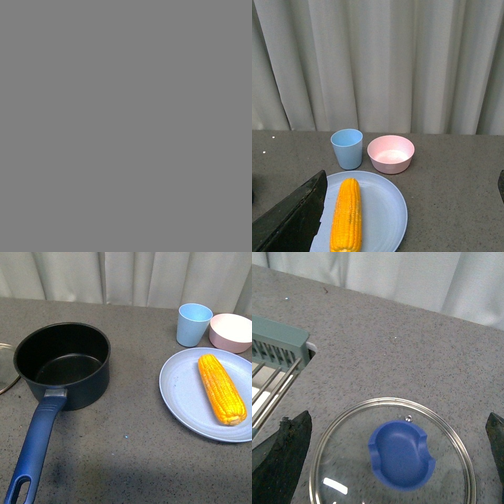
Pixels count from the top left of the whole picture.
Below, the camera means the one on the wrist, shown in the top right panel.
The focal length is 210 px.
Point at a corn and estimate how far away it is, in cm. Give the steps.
Pixel: (346, 215)
Edges: (333, 214), (361, 214)
Size in pixels = 361 - 333 = 28 px
Real size ~ 4.9 cm
Distance from the camera = focal length * real size / size in pixels = 210 * 4.9 / 28 = 36.8 cm
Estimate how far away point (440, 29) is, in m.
0.520
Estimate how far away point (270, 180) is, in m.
0.497
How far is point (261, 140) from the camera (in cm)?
64.7
